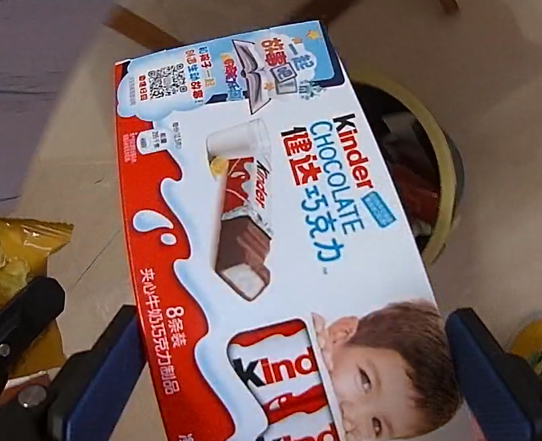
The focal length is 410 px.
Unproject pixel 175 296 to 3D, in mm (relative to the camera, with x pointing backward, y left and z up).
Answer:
(-108, 26, -21)

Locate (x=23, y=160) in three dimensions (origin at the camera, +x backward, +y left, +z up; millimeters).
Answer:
(-253, 177, 40)

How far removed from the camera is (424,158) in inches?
19.26

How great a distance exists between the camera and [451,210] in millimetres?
332

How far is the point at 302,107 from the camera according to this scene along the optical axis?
127mm

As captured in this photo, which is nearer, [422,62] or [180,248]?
[180,248]

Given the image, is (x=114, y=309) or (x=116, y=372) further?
(x=114, y=309)

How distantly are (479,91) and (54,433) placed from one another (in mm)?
591

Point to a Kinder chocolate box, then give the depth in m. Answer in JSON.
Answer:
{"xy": [268, 272], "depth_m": 0.110}

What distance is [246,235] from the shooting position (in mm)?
114

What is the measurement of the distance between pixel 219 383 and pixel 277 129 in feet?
0.249

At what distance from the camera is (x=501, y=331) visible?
0.530 metres

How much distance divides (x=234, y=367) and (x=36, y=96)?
19.6 centimetres

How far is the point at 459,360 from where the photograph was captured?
9.6cm

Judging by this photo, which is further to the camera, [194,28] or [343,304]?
[194,28]

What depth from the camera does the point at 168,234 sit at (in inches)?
4.51

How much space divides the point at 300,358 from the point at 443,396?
4.0cm

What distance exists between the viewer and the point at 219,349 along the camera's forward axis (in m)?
0.103
